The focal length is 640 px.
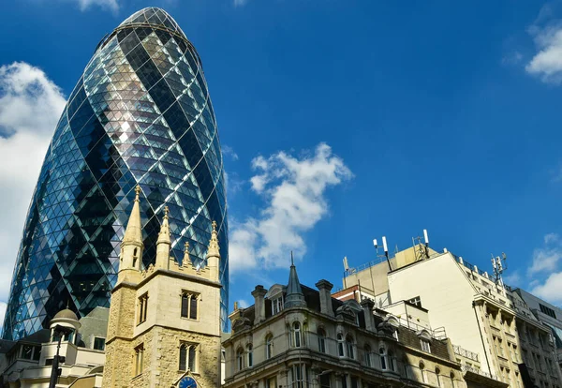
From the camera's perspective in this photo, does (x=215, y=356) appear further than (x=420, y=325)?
No

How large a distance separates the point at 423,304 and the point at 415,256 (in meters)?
6.92

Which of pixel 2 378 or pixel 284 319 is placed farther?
pixel 2 378

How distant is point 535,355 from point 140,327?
35.6m

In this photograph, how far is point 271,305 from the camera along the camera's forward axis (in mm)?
39062

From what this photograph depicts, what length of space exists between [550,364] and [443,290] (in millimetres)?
13174

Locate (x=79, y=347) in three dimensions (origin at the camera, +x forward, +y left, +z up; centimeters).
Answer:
(5497, 1725, -1309)

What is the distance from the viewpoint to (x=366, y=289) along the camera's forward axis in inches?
2297

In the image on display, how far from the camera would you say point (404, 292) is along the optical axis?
55375 mm

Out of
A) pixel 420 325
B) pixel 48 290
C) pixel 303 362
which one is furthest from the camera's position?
pixel 48 290

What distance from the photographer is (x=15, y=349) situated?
55.3m

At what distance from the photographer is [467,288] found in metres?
52.5

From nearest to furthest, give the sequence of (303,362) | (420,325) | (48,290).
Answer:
1. (303,362)
2. (420,325)
3. (48,290)

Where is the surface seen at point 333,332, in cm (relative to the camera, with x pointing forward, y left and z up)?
(3734, -307, -802)

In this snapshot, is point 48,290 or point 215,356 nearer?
point 215,356

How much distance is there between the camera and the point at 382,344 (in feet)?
130

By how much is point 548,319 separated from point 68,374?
47015 mm

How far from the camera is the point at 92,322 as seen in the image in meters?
60.2

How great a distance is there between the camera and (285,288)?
38500 mm

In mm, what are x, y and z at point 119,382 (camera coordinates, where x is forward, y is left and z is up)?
(37188, 9340, -10910)

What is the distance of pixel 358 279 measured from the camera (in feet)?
201

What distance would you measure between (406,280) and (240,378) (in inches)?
892

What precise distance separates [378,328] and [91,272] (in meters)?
48.6
